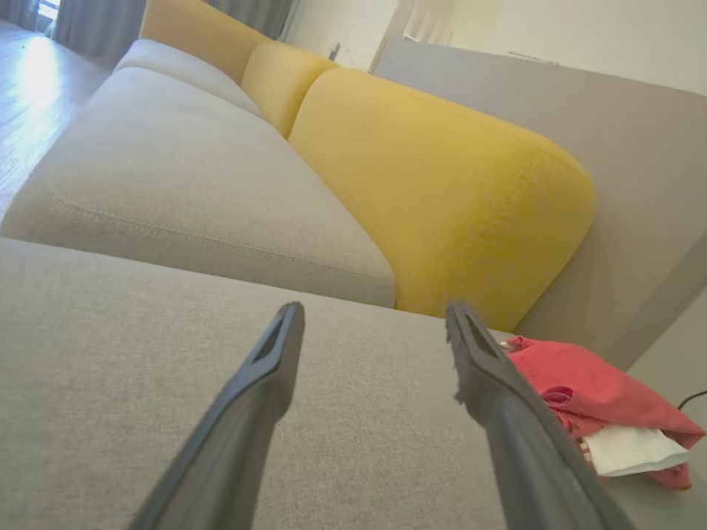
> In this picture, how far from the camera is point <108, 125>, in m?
It's roughly 0.606 m from the lens.
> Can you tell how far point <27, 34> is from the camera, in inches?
95.7 in or so.
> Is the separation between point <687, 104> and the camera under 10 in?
no
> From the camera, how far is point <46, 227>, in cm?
Looks like 39.8 cm.
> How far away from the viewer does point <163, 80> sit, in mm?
Around 1114 mm.
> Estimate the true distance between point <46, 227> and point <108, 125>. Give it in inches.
Looks like 11.4 in.
